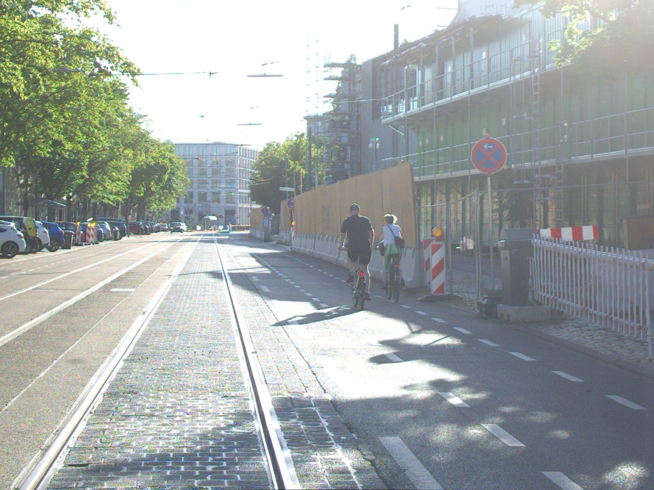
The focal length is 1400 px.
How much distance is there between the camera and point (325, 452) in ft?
30.9

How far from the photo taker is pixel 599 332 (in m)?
19.7

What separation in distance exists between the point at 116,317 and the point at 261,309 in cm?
340

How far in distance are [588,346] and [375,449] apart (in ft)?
29.3

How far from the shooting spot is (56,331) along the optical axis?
19.1 meters

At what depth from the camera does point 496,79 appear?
5274cm

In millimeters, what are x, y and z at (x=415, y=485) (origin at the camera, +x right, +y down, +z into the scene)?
(526, 1415, 8295)

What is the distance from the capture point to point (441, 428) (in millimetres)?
10532

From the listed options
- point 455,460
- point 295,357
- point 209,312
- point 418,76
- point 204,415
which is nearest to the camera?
point 455,460

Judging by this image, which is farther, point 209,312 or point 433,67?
point 433,67

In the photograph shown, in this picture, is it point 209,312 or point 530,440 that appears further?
point 209,312

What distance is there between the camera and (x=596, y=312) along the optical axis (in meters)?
18.0

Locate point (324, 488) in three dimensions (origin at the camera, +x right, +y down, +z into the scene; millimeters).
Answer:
(-15, 1420, 8203)

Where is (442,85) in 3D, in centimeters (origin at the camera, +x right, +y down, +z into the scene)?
(499, -686, 6033)

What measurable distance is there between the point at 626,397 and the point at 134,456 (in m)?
5.38

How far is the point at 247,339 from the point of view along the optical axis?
1806cm

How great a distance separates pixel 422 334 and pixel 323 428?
354 inches

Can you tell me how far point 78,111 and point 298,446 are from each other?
59.0 meters

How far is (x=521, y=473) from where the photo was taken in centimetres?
874

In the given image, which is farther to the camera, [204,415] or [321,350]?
[321,350]

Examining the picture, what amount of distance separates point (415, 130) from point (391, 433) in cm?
5557

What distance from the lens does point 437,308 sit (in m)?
25.7

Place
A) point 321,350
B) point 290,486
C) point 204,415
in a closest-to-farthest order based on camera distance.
1. point 290,486
2. point 204,415
3. point 321,350
